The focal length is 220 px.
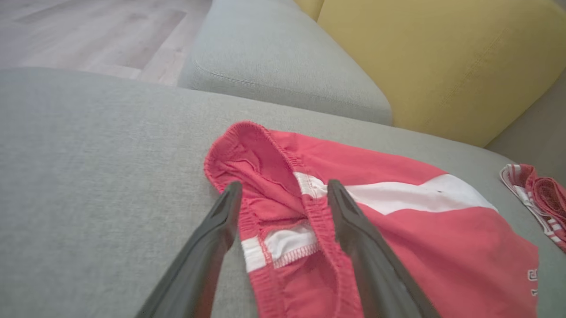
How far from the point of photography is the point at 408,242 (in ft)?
0.515

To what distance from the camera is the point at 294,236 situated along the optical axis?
156 mm

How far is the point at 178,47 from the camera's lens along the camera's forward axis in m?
1.264

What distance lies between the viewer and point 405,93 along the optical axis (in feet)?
2.017

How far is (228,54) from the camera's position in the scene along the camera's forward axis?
0.481 m

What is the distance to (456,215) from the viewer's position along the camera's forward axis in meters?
0.173

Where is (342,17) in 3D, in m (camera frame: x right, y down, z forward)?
(0.283, -0.723, 1.016)

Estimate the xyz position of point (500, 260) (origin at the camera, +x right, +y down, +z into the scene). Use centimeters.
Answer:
(16.5, 7.0, 15.5)

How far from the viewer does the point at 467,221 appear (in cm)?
17.1

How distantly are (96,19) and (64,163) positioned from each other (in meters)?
1.704

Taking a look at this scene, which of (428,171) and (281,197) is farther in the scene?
(428,171)

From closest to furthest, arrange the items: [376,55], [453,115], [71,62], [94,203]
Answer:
[94,203], [453,115], [376,55], [71,62]

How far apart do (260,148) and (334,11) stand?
1235mm

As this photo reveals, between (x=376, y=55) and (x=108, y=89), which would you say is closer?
(x=108, y=89)

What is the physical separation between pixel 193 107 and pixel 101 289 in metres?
0.212

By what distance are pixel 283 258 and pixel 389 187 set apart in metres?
0.111

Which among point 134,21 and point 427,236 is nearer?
point 427,236

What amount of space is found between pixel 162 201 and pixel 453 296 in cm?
21.8

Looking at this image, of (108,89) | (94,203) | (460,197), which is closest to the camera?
(94,203)

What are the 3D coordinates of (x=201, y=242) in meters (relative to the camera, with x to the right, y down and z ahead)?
(-0.027, 0.024, 0.071)

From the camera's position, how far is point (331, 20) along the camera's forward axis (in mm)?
1119

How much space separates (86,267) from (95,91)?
22.0cm

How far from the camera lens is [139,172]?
0.580 feet
